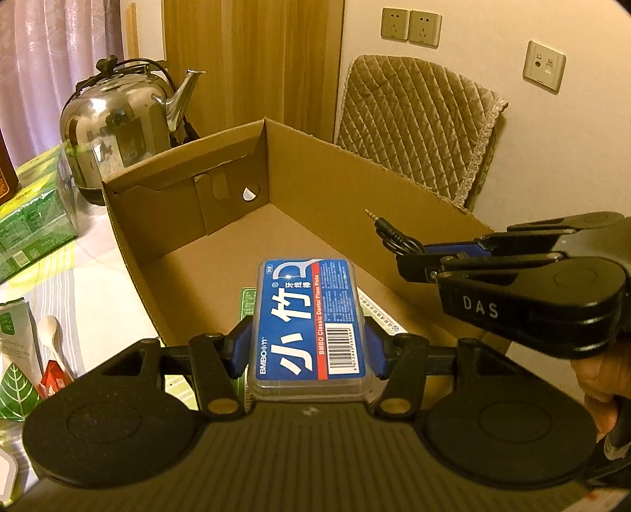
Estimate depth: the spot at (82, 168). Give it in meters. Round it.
0.37 meters
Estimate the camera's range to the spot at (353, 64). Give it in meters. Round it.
0.65 meters
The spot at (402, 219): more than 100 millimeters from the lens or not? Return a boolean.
True
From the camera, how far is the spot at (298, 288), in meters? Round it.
0.15 meters
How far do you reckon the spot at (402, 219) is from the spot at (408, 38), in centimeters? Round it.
59 centimeters
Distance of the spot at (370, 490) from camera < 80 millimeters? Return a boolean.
True
